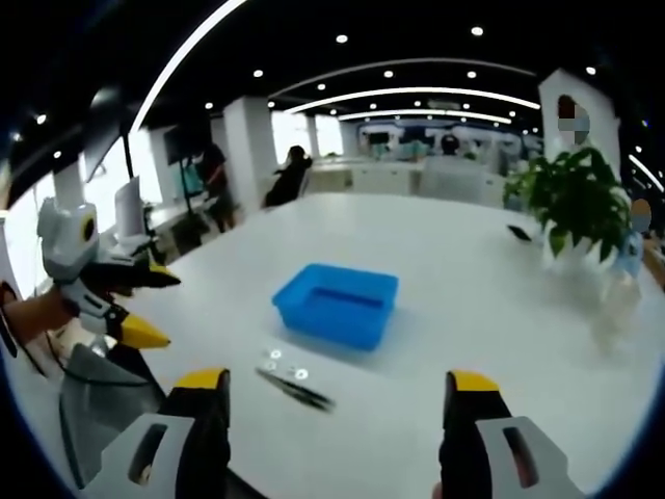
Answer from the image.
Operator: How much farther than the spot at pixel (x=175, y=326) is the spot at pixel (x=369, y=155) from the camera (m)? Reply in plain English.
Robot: The extra depth of the spot at pixel (x=369, y=155) over the spot at pixel (x=175, y=326) is 4.92 m.
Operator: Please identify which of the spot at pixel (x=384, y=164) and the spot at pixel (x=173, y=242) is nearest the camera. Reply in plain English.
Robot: Out of the spot at pixel (x=384, y=164) and the spot at pixel (x=173, y=242), closest to the camera is the spot at pixel (x=173, y=242).
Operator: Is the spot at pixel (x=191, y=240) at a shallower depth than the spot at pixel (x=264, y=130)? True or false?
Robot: true
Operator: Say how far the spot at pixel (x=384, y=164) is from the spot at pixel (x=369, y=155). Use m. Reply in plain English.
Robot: The vector from the spot at pixel (x=384, y=164) to the spot at pixel (x=369, y=155) has a length of 2.91 m.
